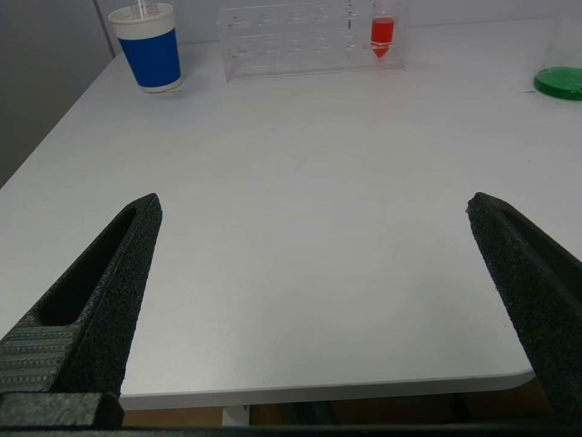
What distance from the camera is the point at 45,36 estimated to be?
69.3 cm

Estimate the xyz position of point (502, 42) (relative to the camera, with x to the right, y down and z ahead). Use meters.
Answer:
(0.317, -0.264, 0.582)

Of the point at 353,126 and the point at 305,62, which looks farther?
the point at 305,62

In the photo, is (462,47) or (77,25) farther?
(77,25)

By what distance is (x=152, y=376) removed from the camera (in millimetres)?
222

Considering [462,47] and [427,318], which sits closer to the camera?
[427,318]

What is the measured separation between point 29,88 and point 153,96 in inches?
17.56

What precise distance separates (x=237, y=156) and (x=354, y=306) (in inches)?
7.99

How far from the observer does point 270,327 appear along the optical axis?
241 mm

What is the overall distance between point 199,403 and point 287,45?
514 millimetres

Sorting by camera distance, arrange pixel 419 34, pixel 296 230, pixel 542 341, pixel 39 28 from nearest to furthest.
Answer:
pixel 542 341 < pixel 296 230 < pixel 419 34 < pixel 39 28

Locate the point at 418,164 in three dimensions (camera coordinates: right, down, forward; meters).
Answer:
(0.117, -0.049, 0.360)

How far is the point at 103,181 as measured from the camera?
0.370 m

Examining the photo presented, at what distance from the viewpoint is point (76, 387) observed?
69 mm

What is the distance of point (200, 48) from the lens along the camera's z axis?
25.62 inches

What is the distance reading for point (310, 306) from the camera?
0.251 m

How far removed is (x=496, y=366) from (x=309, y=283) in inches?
4.65

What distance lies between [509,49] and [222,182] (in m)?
0.473

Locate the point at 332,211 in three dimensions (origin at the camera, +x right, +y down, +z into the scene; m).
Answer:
(0.034, -0.006, 0.317)

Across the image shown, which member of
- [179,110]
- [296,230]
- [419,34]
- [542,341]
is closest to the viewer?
[542,341]

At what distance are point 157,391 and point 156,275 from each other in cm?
8.7

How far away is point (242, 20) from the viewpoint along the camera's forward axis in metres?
0.636

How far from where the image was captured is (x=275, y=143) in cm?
40.0
